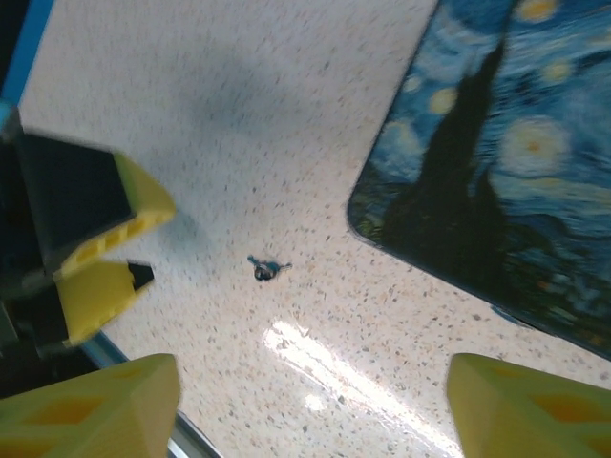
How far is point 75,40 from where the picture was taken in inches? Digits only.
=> 16.4
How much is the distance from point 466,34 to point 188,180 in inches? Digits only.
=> 9.4
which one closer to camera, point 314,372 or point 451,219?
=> point 451,219
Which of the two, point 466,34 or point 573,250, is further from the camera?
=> point 466,34
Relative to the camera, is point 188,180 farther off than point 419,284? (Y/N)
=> Y.
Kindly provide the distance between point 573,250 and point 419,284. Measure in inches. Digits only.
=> 4.0
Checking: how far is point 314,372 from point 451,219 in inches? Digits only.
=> 6.0
